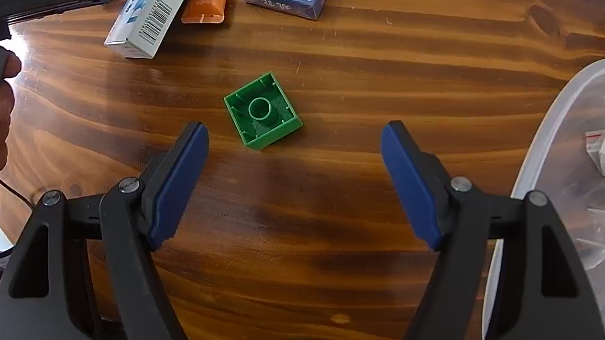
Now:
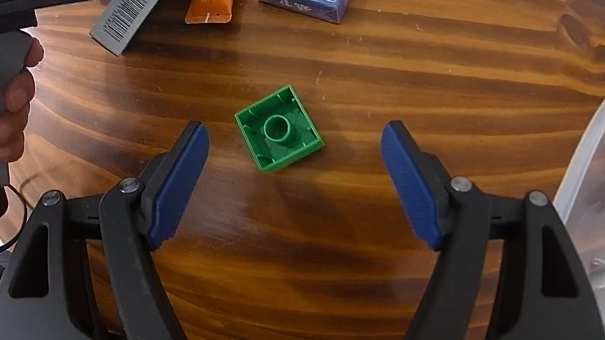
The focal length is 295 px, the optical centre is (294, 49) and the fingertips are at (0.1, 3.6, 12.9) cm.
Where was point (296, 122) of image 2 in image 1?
[278, 105]
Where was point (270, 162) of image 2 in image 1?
[254, 138]
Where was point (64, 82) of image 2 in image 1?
[71, 81]
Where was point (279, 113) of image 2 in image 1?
[261, 96]
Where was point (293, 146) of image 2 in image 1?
[275, 126]
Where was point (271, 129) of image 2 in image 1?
[255, 110]
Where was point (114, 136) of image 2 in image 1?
[118, 126]
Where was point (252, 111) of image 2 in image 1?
[238, 95]
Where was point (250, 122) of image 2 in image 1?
[237, 105]
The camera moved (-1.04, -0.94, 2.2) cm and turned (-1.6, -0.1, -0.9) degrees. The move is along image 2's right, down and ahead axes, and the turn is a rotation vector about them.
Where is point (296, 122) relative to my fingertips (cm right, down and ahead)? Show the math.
Same point in image 1: (278, 105)
Lens distortion: small
Corrected for the turn = (278, 105) rotated by (1.6, 0.1, 0.9) degrees = (278, 96)
Parallax in y = 96 - 122 = -26 px
Pixels from centre = 96 - 49 = 47 px
Depth = (focal length * move down - pixels from centre * move ahead) / parallax = (295 * (-0.94) - 47 * 2.2) / (-26) = (-277.3 - 103.4) / (-26) = -380.7 / (-26) = 14.6 cm
Right of the camera = (x - centre x) * depth / focal length = (296 - 294) * 14.6 / 295 = 0.1 cm
Down from the camera = (y - centre y) * depth / focal length = (122 - 49) * 14.6 / 295 = 3.6 cm
From the fingertips = (right, down, depth) - fingertips = (0.1, 3.6, 14.6) - (0.1, 3.6, 12.9) = (0.0, 0.0, 1.7) cm
Between the fingers? no
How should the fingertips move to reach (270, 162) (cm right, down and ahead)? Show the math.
Same point in image 1: (254, 138)
Lens distortion: small
Corrected for the turn = (254, 138) rotated by (1.6, 0.1, 0.9) degrees = (254, 128)
Parallax in y = 128 - 162 = -34 px
Pixels from centre = 128 - 49 = 79 px
Depth = (focal length * move down - pixels from centre * move ahead) / parallax = (295 * (-0.94) - 79 * 2.2) / (-34) = (-277.3 - 173.8) / (-34) = -451.1 / (-34) = 13.3 cm
Right of the camera ~ -1.1 cm
Down from the camera ~ 5.4 cm
From the fingertips = (right, down, depth) - fingertips = (-1.1, 5.4, 13.3) - (0.1, 3.6, 12.9) = (-1.2, 1.8, 0.4) cm
Between the fingers? maybe
